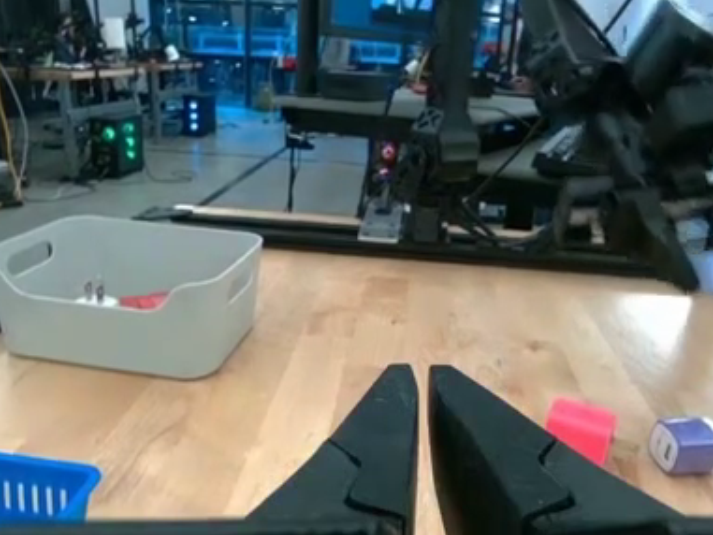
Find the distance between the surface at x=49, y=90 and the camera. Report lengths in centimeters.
around 381.1 centimeters
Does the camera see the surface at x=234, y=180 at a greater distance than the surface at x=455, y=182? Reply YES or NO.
YES
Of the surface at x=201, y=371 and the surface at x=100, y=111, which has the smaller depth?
the surface at x=201, y=371
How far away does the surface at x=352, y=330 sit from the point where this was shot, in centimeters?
around 59.0 centimeters
